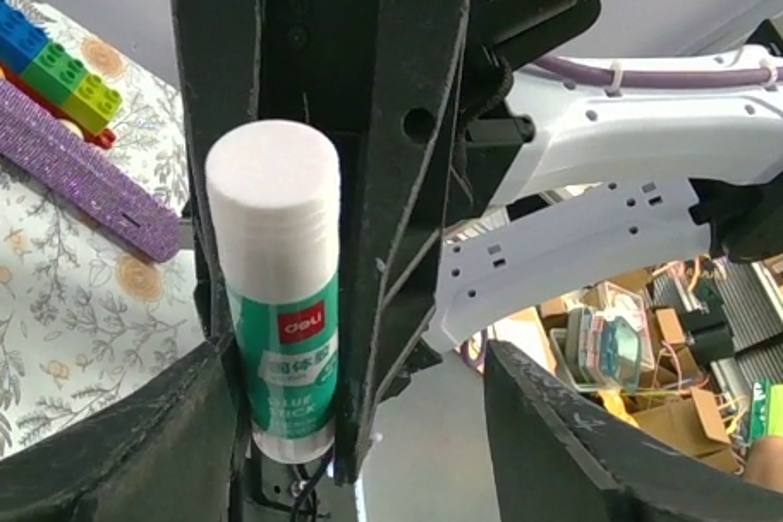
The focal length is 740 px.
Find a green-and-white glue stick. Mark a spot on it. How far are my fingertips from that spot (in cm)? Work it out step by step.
Where the fingertips would meet: at (360, 355), depth ~ 14.9 cm
Green-and-white glue stick: at (273, 177), depth ~ 10.7 cm
Ahead = object depth - fingertip depth = 10.7 - 14.9 = -4.2 cm
Right of the fingertips ~ -1.2 cm
Down from the fingertips ~ -3.1 cm
Straight-line distance = sqrt(ahead**2 + right**2 + down**2) = sqrt((-4.2)**2 + (-1.2)**2 + (-3.1)**2) = 5.4 cm
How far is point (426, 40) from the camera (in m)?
0.167
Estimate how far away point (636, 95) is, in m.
0.363
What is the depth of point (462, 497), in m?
0.720
